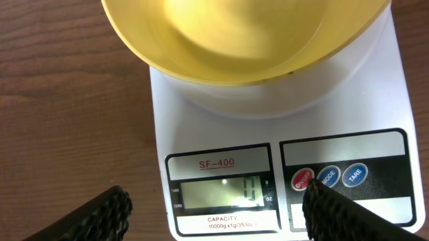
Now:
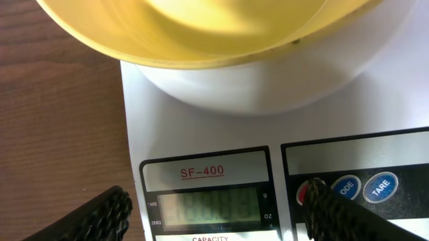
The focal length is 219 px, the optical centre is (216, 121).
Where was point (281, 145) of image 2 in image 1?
[280, 142]
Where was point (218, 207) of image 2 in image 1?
[229, 192]
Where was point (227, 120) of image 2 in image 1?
[237, 123]
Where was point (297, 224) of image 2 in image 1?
[292, 205]
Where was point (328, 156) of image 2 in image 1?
[315, 151]
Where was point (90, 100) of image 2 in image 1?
[119, 105]
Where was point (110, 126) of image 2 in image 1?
[135, 128]
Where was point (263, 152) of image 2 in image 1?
[265, 147]
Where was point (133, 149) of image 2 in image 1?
[160, 145]
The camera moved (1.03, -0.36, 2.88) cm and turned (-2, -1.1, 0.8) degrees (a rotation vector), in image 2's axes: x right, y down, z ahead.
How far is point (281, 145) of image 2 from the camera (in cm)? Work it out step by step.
Same point in image 1: (280, 142)
Lens distortion: small
With the camera's turn undone = (280, 142) rotated by (2, 1.1, -0.8) degrees = (285, 133)
Disparity in y = 133 − 145 = -12 px
Pixels from centre = 133 − 121 = 12 px
Depth = (focal length × move down − pixels from centre × move ahead) / disparity = (219 × (-0.36) − 12 × 2.88) / (-12) = (-78.84 − 34.56) / (-12) = -113.4 / (-12) = 9.5 cm
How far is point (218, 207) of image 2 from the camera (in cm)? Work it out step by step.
Same point in image 1: (229, 192)
Lens distortion: small
With the camera's turn undone = (229, 192) rotated by (2, 1.1, -0.8) degrees = (234, 184)
Disparity in y = 184 − 207 = -23 px
Pixels from centre = 184 − 121 = 63 px
Depth = (focal length × move down − pixels from centre × move ahead) / disparity = (219 × (-0.36) − 63 × 2.88) / (-23) = (-78.84 − 181.44) / (-23) = -260.28 / (-23) = 11.3 cm
